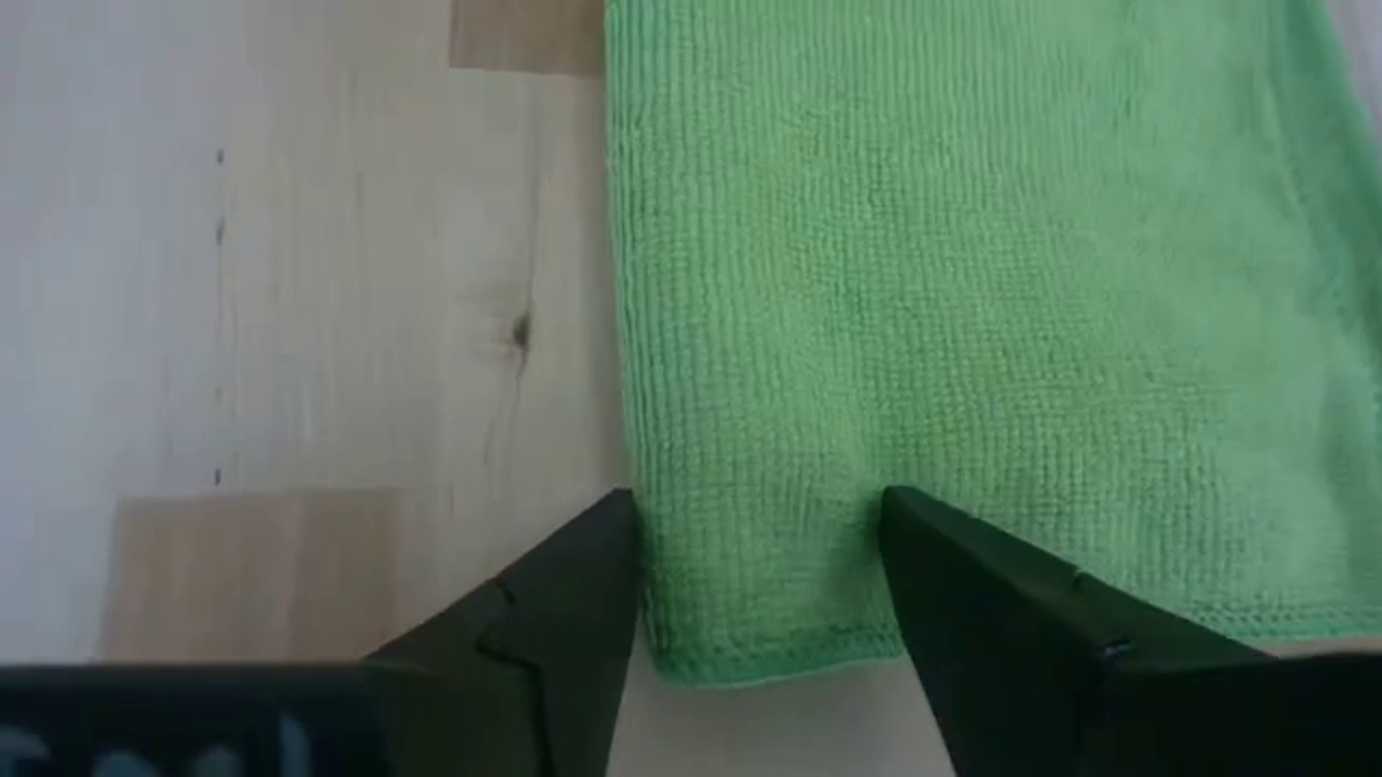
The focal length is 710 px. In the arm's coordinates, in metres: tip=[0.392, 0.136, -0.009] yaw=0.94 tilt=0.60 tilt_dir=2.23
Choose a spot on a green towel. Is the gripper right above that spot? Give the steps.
Green towel: pixel (996, 216)
Where the gripper would land: (762, 511)
Offset right in the image ≈ 0.046 m
Offset up in the image ≈ 0.054 m
Image right, in the arm's axes = (cos(yaw), sin(yaw)) = (cos(0.94), sin(0.94)) = (0.590, 0.808)
Image up, in the arm's axes = (-sin(yaw), cos(yaw)) = (-0.808, 0.590)
Move = offset right × image right + offset up × image up = 0.046 × (0.590, 0.808) + 0.054 × (-0.808, 0.590) = (-0.016, 0.069) m
New position = tip + move = (0.392, 0.136) + (-0.016, 0.069) = (0.376, 0.205) m
Length of the move = √((-0.016)² + 0.069²) = 0.071 m
Lined up (within 0.02 m)? 0.071 ≥ 0.02, so no
